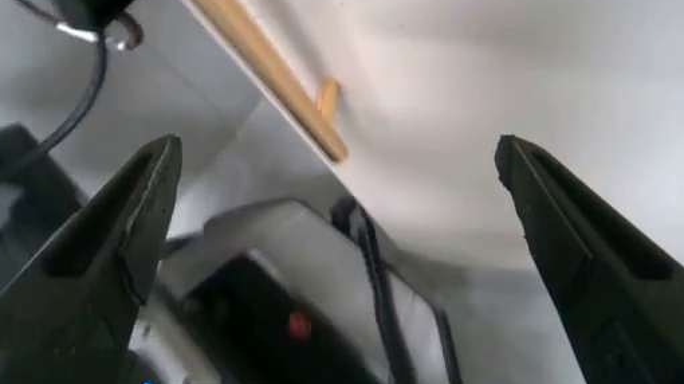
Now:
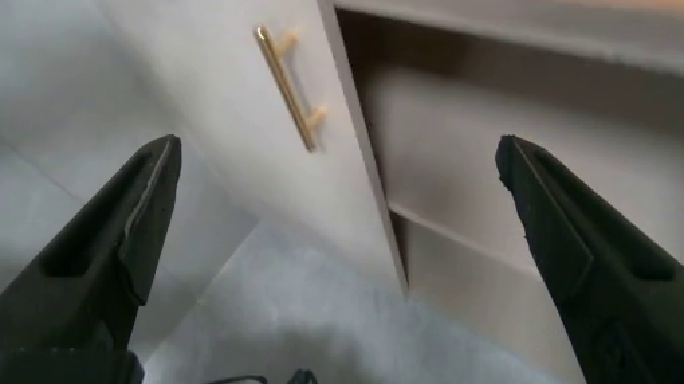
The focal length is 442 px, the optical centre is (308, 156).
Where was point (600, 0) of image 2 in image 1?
out of view
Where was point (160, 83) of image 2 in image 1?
out of view
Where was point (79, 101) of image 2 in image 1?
out of view
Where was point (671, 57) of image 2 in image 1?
out of view
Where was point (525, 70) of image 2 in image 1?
out of view
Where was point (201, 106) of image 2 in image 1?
out of view
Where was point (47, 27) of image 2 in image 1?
out of view
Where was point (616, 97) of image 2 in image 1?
out of view
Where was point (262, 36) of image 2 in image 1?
out of view
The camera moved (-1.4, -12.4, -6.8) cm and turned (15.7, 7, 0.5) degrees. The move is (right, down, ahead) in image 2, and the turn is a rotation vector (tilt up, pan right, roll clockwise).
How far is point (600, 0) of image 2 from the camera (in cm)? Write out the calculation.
Match in image 1: out of view, so can't triangulate
Depth ≈ 16.5 cm
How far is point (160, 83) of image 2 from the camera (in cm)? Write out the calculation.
Match in image 1: out of view, so can't triangulate
Depth ≈ 67.5 cm
